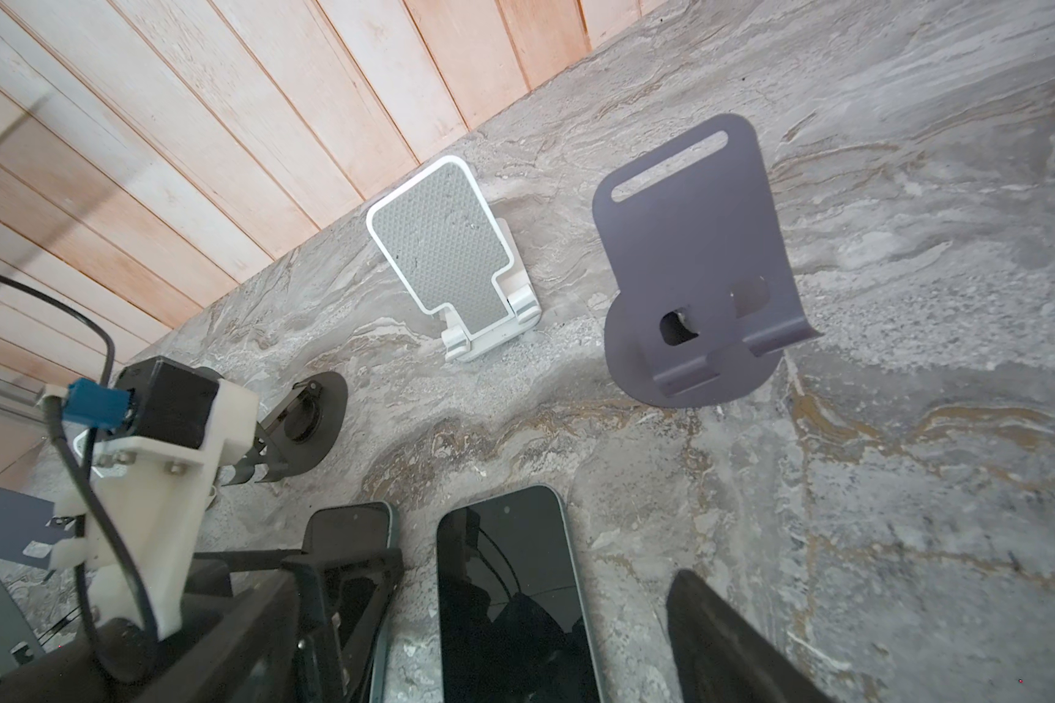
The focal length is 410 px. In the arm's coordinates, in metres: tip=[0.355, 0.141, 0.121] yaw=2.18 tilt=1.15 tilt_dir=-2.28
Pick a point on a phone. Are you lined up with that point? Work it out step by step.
Phone: pixel (523, 681)
Spot straight below the gripper: (605, 627)
Error right in the picture ~ -0.036 m
Error up in the picture ~ -0.016 m
Picture right, in the arm's axes = (cos(yaw), sin(yaw)) = (cos(2.18), sin(2.18)) = (-0.572, 0.820)
Picture up, in the arm's axes = (-sin(yaw), cos(yaw)) = (-0.820, -0.572)
Move = error right * picture right + error up * picture up = -0.036 * (-0.572, 0.820) + (-0.016) * (-0.820, -0.572) = (0.034, -0.020) m
Target = tip + move = (0.355, 0.141) + (0.034, -0.020) = (0.389, 0.121) m
Length of the move = sqrt(0.034**2 + (-0.020)**2) = 0.039 m
Lined up (within 0.02 m)? 0.039 >= 0.02, so no
